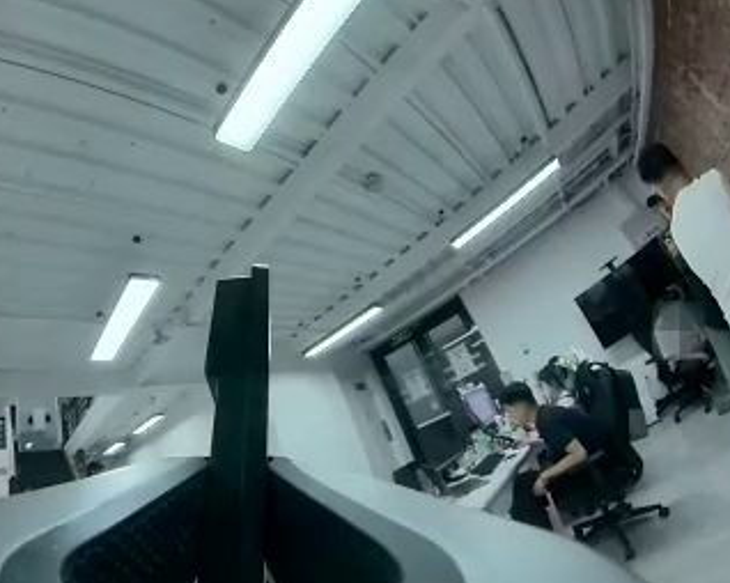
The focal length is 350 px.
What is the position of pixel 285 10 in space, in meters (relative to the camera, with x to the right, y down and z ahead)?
(-0.266, -1.291, 1.327)

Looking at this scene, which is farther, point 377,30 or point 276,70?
point 377,30

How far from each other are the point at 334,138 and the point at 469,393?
2626mm

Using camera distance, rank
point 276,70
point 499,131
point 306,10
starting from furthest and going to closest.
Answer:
point 499,131 > point 276,70 > point 306,10

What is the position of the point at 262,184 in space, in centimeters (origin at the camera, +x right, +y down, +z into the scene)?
(-64.3, -71.5, 218.0)

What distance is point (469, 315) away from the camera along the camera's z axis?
5035 millimetres

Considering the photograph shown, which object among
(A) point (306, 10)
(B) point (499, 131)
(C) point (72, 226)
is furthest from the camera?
(B) point (499, 131)

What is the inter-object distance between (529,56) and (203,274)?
304.5cm

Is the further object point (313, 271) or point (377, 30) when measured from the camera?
point (313, 271)

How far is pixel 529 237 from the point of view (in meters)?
4.529

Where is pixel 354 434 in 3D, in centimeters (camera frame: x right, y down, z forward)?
(-7.0, 196.5, 469.8)

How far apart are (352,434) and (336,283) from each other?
2.178 metres

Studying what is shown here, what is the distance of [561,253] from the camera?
15.077ft

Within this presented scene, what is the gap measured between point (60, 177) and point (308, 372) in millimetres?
3921

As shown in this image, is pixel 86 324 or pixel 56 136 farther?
pixel 86 324

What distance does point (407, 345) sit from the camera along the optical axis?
206.20 inches

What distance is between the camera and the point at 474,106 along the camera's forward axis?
2.536 m

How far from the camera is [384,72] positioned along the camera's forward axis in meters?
1.832

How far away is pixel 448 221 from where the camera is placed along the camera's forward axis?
12.577ft

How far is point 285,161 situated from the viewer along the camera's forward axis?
6.936ft

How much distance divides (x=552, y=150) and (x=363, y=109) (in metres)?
2.298

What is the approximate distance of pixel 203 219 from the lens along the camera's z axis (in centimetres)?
217.0

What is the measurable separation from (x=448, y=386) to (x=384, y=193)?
311.0 centimetres
